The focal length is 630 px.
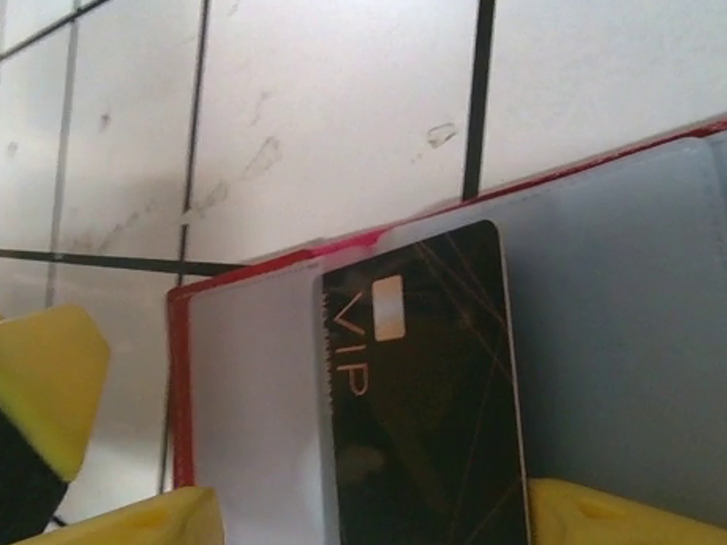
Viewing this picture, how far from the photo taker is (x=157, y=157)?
0.20 metres

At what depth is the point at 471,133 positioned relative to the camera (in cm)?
11.9

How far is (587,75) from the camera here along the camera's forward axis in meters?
0.10

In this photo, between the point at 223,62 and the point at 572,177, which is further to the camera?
the point at 223,62

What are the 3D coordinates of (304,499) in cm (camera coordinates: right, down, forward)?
(-1.3, 4.8, 13.0)

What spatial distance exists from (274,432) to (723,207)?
0.322 feet

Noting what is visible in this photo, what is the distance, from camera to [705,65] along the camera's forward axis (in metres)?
0.09

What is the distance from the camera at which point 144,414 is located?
194 mm

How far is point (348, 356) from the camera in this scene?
11.2cm

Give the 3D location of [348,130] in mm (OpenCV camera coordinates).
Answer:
(-3, -32, 142)

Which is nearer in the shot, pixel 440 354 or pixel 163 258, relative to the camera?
pixel 440 354

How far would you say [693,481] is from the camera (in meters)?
0.08

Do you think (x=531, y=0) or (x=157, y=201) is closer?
(x=531, y=0)

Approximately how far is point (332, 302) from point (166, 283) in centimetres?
9.2

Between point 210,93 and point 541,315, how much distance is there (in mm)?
125

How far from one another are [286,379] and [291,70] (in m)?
0.08

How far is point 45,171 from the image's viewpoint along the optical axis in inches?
10.45

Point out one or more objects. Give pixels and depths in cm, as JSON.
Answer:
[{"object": "dark credit card", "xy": [427, 455], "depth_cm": 9.8}]
